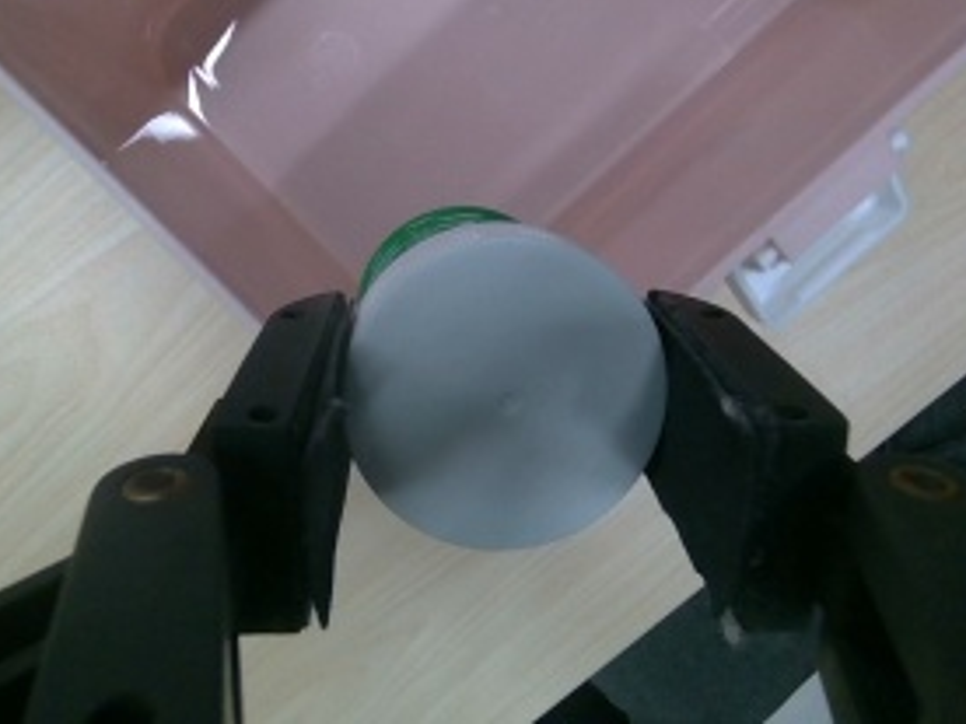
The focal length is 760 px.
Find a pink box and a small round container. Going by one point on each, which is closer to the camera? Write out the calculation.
Pink box: pixel (621, 61), depth ≈ 27.4 cm
Small round container: pixel (502, 365), depth ≈ 9.0 cm
Comparison: 9.0 < 27.4
Answer: small round container
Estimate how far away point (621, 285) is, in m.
0.090
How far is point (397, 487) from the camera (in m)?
0.093
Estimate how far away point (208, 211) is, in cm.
18.9
